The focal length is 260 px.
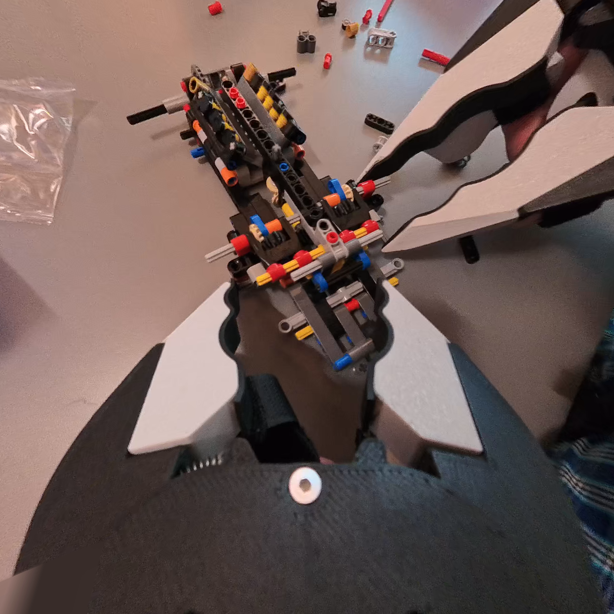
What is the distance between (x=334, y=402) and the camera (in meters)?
0.145

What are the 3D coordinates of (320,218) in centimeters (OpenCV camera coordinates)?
(0.7, -4.7, 13.7)

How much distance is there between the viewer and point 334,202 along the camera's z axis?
0.143 m

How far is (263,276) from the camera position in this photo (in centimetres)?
12.8

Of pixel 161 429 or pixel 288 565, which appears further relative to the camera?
pixel 161 429

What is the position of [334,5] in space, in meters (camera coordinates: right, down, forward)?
(0.023, -0.250, 0.214)

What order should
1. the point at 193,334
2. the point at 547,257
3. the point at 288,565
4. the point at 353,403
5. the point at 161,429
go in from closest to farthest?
the point at 288,565 < the point at 161,429 < the point at 193,334 < the point at 353,403 < the point at 547,257

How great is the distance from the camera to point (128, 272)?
0.151 m

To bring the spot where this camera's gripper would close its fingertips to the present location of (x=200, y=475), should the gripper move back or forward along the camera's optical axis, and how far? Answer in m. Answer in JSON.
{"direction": "back", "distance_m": 0.101}

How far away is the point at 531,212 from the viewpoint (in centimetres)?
11.1

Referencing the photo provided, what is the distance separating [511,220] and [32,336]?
246mm

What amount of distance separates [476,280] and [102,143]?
265mm

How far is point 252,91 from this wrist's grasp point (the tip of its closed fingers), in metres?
0.120

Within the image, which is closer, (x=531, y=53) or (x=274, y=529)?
(x=274, y=529)

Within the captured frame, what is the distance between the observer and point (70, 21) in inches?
7.58

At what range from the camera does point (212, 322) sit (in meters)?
0.099

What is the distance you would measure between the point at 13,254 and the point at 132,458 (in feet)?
0.554

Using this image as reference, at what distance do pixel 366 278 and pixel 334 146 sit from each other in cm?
11.0

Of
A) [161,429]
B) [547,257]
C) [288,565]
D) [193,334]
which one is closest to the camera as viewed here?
[288,565]

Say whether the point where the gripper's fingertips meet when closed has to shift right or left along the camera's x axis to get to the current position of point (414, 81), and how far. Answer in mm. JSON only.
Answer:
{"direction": "right", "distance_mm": 89}

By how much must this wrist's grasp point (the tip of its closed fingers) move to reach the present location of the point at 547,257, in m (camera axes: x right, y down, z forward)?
(0.170, -0.020, 0.030)

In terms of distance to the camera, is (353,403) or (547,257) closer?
(353,403)

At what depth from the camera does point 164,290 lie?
0.151 meters

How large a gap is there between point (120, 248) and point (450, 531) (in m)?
0.190

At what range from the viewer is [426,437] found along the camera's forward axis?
0.199 ft

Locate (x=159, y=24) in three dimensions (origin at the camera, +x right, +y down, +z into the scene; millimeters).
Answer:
(-115, -220, 200)

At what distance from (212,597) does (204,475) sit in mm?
17
